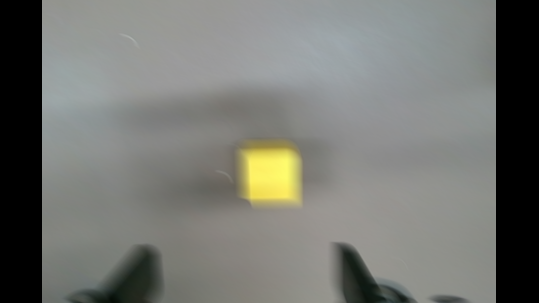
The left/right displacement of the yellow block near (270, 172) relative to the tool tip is 0.015 metres right.
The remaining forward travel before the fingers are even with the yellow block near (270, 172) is 0.124 metres.
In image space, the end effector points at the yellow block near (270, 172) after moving up.
